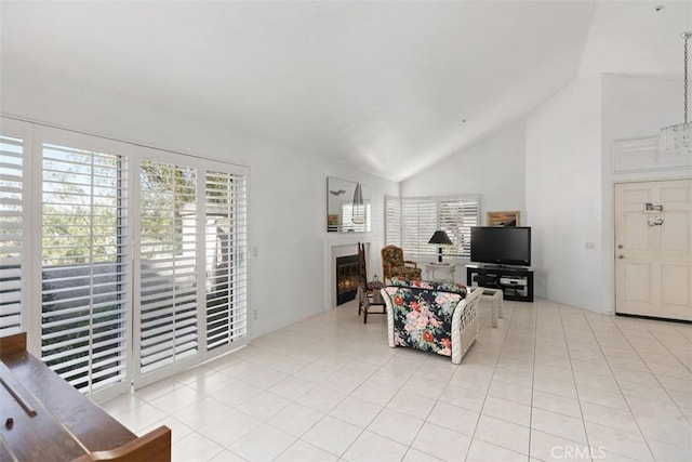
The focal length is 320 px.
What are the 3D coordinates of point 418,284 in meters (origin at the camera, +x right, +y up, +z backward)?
(0.80, -0.58, -3.51)

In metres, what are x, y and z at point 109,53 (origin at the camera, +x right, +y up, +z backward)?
(-1.61, 1.21, -2.19)

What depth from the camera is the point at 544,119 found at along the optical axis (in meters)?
6.00

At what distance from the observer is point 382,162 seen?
6227mm

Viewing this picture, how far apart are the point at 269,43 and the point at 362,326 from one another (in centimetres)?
358

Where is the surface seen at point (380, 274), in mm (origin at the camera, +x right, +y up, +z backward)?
(761, -966, -7188)

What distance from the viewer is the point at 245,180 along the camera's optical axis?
12.6 feet

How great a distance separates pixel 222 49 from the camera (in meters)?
2.39

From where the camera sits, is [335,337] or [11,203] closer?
[11,203]

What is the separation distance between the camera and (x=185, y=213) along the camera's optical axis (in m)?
3.16

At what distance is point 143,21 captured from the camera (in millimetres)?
2002

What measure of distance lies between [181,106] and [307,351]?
112 inches

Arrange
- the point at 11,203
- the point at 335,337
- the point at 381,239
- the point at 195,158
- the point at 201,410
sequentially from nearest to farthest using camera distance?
the point at 11,203
the point at 201,410
the point at 195,158
the point at 335,337
the point at 381,239

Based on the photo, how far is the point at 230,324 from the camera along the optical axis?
368 cm

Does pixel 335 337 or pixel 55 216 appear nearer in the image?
pixel 55 216

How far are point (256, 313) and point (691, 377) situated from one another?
4.43 m

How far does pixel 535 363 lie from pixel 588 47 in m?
4.13

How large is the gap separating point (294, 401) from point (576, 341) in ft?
11.3

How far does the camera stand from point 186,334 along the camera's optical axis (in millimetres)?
3203

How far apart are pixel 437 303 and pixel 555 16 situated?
3243mm

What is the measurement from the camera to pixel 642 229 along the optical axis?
189 inches

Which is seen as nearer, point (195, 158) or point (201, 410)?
point (201, 410)

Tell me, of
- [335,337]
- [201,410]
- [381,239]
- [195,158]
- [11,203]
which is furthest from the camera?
[381,239]
